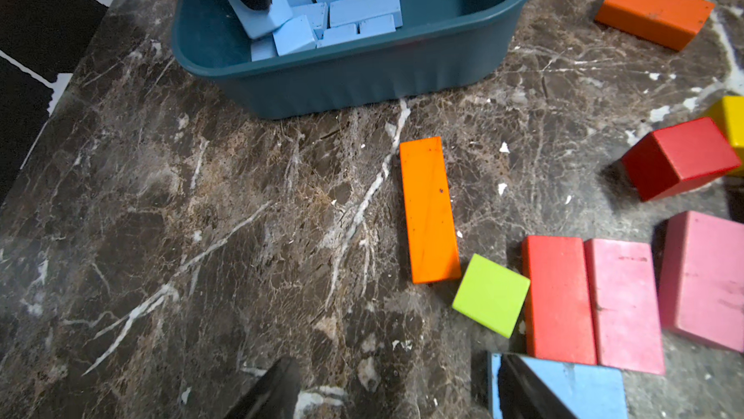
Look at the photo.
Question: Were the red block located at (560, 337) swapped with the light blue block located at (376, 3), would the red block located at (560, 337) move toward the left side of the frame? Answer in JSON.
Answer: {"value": "yes"}

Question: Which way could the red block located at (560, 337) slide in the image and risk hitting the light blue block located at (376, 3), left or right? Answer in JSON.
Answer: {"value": "left"}

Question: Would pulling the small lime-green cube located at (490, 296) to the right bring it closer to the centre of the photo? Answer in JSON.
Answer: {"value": "no"}

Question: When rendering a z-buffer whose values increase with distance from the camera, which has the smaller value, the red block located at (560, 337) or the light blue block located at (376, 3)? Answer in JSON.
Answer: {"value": "the red block"}

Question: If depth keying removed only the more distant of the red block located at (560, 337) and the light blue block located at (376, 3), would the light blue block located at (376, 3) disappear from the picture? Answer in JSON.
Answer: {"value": "yes"}

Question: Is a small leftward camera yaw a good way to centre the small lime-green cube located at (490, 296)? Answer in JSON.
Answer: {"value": "no"}

